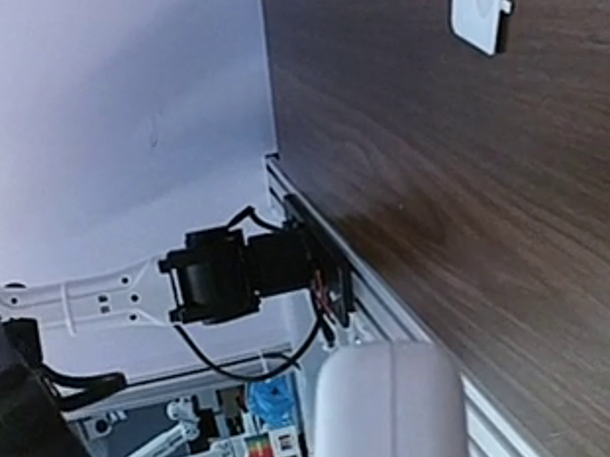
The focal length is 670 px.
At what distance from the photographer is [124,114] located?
77.0 centimetres

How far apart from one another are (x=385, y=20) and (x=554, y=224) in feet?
0.611

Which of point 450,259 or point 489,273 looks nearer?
point 489,273

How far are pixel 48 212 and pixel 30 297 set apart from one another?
24.0cm

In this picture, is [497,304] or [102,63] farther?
[102,63]

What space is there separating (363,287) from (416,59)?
0.795ft

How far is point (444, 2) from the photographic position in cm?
31.1

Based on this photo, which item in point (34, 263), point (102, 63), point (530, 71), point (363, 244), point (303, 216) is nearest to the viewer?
point (530, 71)

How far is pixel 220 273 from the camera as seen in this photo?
2.011 feet

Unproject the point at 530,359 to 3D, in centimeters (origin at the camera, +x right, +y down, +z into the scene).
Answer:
(10.7, 6.4, 30.3)

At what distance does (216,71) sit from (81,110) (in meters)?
0.170

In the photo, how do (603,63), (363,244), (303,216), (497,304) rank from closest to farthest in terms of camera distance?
(603,63)
(497,304)
(363,244)
(303,216)

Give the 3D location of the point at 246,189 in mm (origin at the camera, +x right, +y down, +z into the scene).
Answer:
(-74, -49, 840)

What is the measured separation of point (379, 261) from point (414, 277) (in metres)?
0.069

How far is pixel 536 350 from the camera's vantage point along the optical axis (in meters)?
0.296

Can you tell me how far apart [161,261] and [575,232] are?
0.423 meters

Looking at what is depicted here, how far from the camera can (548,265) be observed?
27.2 cm

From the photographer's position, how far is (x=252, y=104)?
0.805 metres

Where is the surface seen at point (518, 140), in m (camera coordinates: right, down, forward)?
(0.092, -0.037, 0.274)

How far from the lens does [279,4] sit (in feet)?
2.086

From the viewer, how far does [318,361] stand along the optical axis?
0.789m

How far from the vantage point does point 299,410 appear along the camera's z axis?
106.5cm

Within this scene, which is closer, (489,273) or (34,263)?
(489,273)
